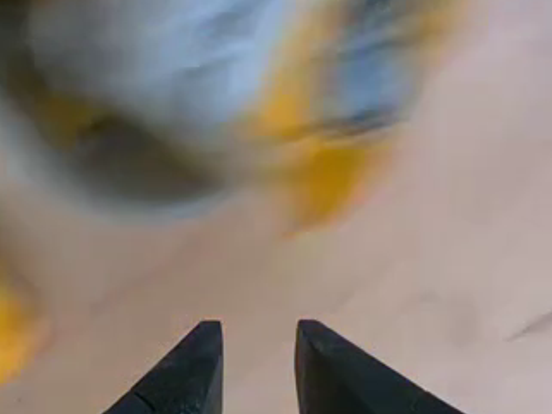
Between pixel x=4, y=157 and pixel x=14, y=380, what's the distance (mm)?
68 millimetres

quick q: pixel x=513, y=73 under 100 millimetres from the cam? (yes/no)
No

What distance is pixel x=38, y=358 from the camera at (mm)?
160 millimetres

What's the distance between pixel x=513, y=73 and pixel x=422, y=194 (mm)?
50 millimetres

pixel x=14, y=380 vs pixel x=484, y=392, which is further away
Pixel x=484, y=392

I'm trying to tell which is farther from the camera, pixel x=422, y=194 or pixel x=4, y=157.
Pixel x=422, y=194

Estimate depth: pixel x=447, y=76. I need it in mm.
191 millimetres

